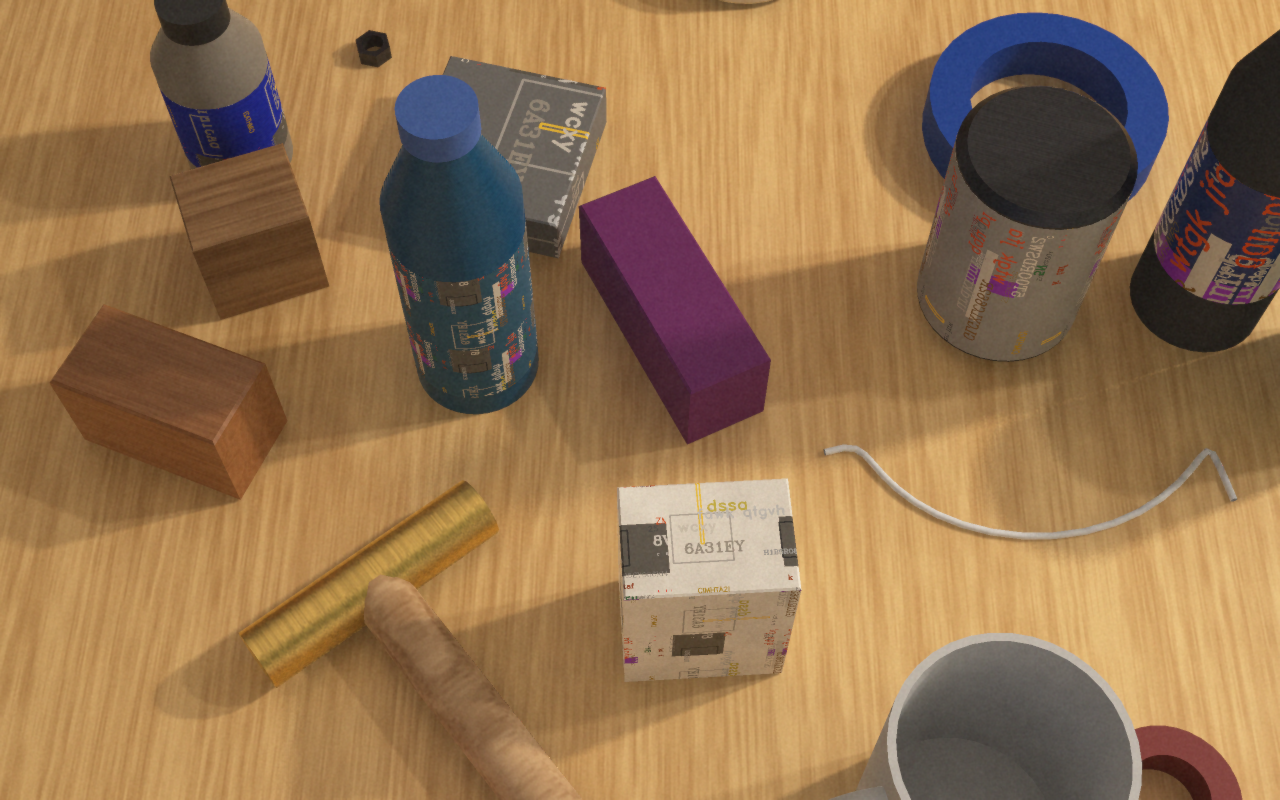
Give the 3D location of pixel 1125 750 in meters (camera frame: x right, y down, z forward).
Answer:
(0.161, 0.116, 0.525)

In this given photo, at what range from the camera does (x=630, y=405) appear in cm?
70.8

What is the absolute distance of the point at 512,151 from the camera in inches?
29.36

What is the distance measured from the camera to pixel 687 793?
24.45 inches

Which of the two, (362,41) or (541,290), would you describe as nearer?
(541,290)

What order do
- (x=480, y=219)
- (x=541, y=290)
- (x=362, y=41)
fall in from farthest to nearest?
(x=362, y=41) → (x=541, y=290) → (x=480, y=219)

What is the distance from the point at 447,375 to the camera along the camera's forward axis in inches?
26.74

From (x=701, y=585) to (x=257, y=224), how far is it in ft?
0.869

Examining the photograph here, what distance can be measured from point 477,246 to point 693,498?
126 millimetres

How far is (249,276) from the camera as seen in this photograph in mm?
711

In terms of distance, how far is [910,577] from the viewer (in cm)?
66.7

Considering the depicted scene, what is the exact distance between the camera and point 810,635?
2.146 feet

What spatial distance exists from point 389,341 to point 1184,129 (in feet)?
1.334

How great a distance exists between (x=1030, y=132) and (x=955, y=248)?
57mm

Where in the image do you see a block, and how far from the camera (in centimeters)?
(249, 231), 68.7 centimeters

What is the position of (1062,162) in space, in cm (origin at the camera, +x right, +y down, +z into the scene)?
(17.1, -9.6, 63.9)

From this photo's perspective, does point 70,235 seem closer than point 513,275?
No

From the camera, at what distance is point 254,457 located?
2.235ft
